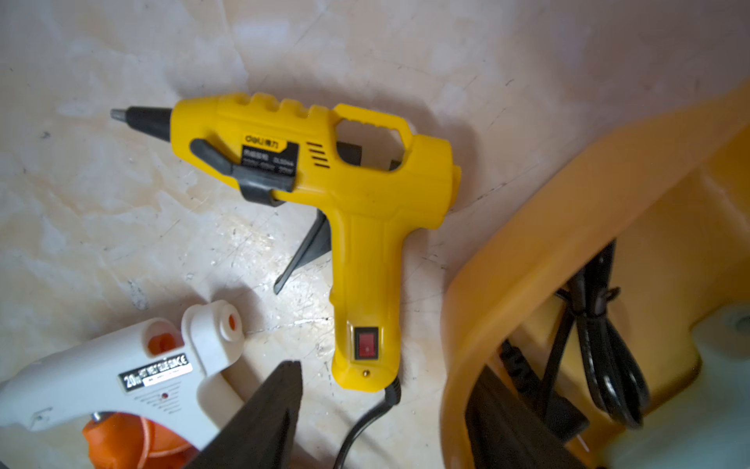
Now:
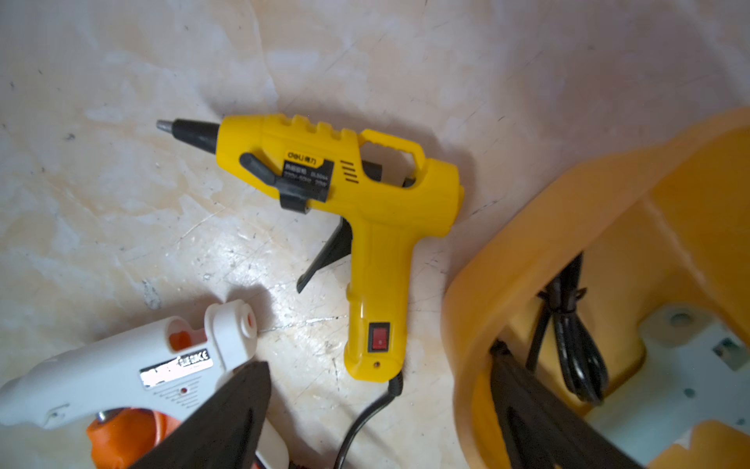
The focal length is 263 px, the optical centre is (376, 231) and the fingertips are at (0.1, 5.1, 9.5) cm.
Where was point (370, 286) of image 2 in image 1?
[352, 286]
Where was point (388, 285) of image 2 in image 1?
[374, 286]
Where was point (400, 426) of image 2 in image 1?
[401, 435]
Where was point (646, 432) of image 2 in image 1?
[697, 462]
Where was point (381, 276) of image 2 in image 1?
[366, 275]
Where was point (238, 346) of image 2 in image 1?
[218, 350]
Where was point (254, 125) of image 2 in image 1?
[208, 106]
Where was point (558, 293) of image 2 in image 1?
[582, 293]
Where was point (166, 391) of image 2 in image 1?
[147, 396]
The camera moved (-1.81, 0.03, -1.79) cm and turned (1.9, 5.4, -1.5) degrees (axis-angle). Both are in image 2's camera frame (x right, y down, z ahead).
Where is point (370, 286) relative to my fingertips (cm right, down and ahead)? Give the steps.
Match in image 1: (352, 286)
Lens distortion: small
Corrected for the turn = (352, 286) rotated by (-1.9, -5.4, 1.5) degrees = (325, 295)
Parallax in x = 325 - 370 = -45 px
Pixels from centre = 325 - 376 = -51 px
Depth = (focal length · move right - pixels from centre · move ahead) / parallax = (263 · (-1.81) - (-51) · (-1.79)) / (-45) = (-476.03 - 91.29) / (-45) = -567.32 / (-45) = 12.6 cm
Right of the camera ≈ -0.3 cm
Down from the camera ≈ 2.4 cm
From the fingertips = (right, down, depth) - fingertips = (-0.3, 2.4, 12.6) - (0.1, 5.1, 9.5) = (-0.4, -2.7, 3.1) cm
Between the fingers? no
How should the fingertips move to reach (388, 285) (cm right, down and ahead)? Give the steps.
Match in image 1: (374, 286)
Lens distortion: small
Corrected for the turn = (374, 286) rotated by (-1.9, -5.4, 1.5) degrees = (347, 295)
Parallax in x = 347 - 388 = -41 px
Pixels from centre = 347 - 376 = -29 px
Depth = (focal length · move right - pixels from centre · move ahead) / parallax = (263 · (-1.81) - (-29) · (-1.79)) / (-41) = (-476.03 - 51.91) / (-41) = -527.94 / (-41) = 12.9 cm
Right of the camera = (x - centre x) · depth / focal length = (388 - 376) · 12.9 / 263 = 0.6 cm
Down from the camera = (y - centre y) · depth / focal length = (285 - 231) · 12.9 / 263 = 2.6 cm
From the fingertips = (right, down, depth) - fingertips = (0.6, 2.6, 12.9) - (0.1, 5.1, 9.5) = (0.5, -2.5, 3.4) cm
Between the fingers? no
